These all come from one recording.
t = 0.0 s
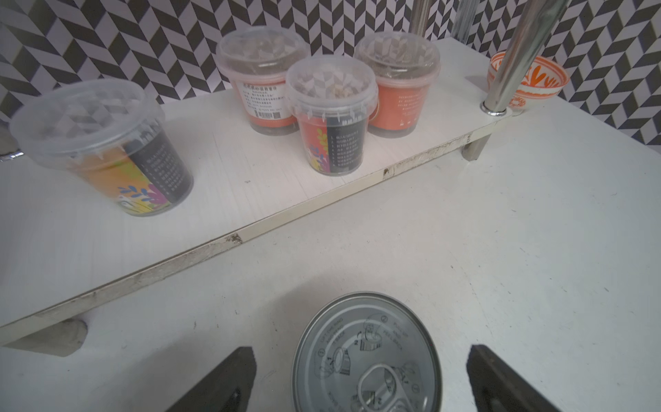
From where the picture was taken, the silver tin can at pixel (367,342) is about 122 mm away.
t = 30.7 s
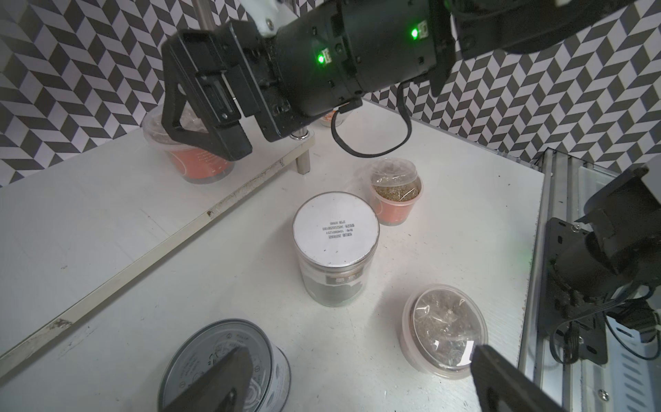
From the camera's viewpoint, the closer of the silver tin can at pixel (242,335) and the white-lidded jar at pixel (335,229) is the silver tin can.
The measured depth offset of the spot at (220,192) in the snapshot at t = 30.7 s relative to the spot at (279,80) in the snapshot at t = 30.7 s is 109 mm.
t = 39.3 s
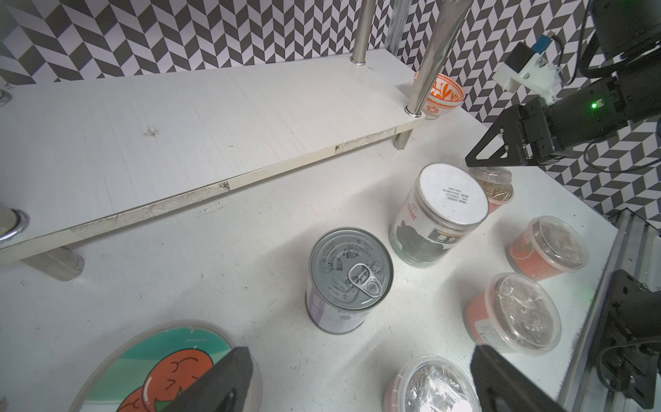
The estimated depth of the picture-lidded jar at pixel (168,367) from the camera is 134 mm.
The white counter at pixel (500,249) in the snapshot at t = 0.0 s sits 247 mm from the camera.
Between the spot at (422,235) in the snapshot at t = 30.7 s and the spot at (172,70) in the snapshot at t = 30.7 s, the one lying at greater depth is the spot at (422,235) in the snapshot at t = 30.7 s.
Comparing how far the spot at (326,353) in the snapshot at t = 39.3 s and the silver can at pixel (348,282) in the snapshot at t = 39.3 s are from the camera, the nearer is the silver can at pixel (348,282) in the snapshot at t = 39.3 s.
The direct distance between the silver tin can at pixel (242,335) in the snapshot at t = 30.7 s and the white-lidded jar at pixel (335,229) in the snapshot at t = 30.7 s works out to 111 mm.
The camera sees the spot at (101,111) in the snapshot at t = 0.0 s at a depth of 141 mm.
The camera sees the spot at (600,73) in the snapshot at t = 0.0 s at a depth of 412 mm.
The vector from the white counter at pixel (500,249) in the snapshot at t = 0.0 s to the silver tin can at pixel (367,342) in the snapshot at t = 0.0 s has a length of 200 mm.
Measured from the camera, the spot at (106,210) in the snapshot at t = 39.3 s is 193 mm away.
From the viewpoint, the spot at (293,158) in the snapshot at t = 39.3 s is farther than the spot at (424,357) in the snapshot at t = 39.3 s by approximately 81 mm.
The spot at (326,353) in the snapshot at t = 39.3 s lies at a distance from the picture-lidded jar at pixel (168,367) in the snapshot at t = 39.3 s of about 135 mm.
